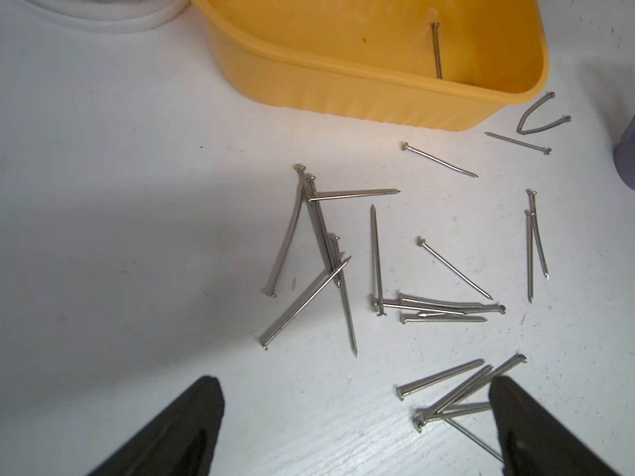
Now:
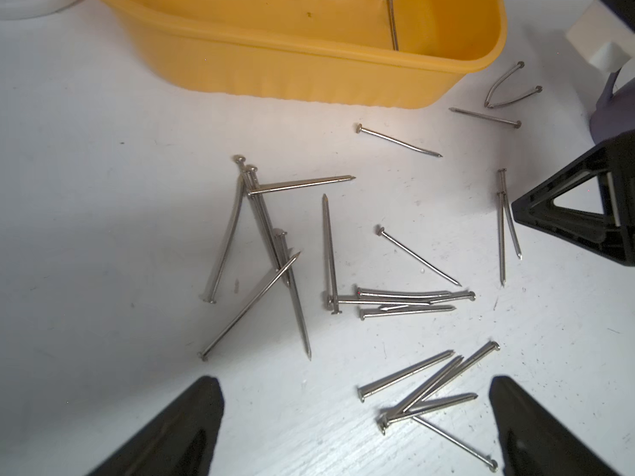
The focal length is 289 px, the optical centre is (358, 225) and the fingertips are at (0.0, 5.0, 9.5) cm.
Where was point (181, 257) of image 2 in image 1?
[247, 253]
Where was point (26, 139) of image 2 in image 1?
[123, 138]
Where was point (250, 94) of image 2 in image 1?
[313, 110]
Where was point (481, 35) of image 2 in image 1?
[523, 71]
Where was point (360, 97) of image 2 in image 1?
[409, 119]
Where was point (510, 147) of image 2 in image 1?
[540, 171]
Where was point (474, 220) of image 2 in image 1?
[506, 238]
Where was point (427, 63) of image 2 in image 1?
[472, 93]
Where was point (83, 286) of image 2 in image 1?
[165, 272]
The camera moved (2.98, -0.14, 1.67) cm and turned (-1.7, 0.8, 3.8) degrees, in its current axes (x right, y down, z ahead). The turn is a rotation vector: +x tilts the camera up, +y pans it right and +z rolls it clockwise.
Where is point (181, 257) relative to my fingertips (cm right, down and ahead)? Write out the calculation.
In image 1: (247, 253)
Lens distortion: small
Without the rotation = (247, 253) rotated by (1.7, -0.8, -3.8) degrees = (244, 252)
Shift in x = 244 - 181 = 63 px
Pixels from centre = 244 - 358 = -114 px
Depth = (focal length * move right - pixels from centre * move ahead) / shift = (289 * 2.98 - (-114) * 1.67) / 63 = (861.22 - (-190.38)) / 63 = 1051.6 / 63 = 16.7 cm
Right of the camera = (x - centre x) * depth / focal length = (181 - 358) * 16.7 / 289 = -10.2 cm
Down from the camera = (y - centre y) * depth / focal length = (257 - 225) * 16.7 / 289 = 1.8 cm
From the fingertips = (right, down, depth) - fingertips = (-10.2, 1.8, 16.7) - (0.0, 5.0, 9.5) = (-10.2, -3.2, 7.2) cm
If I closed now, would that point be between the fingertips? no
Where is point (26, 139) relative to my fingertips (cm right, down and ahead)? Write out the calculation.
In image 1: (123, 138)
Lens distortion: small
Without the rotation = (123, 138) rotated by (1.7, -0.8, -3.8) degrees = (108, 144)
Shift in x = 108 - 26 = 82 px
Pixels from centre = 108 - 358 = -250 px
Depth = (focal length * move right - pixels from centre * move ahead) / shift = (289 * 2.98 - (-250) * 1.67) / 82 = (861.22 - (-417.5)) / 82 = 1278.72 / 82 = 15.6 cm
Right of the camera: about -18.0 cm
Down from the camera: about -4.4 cm
From the fingertips = (right, down, depth) - fingertips = (-18.0, -4.4, 15.6) - (0.0, 5.0, 9.5) = (-18.0, -9.4, 6.1) cm
If I closed now, would that point be between the fingertips? no
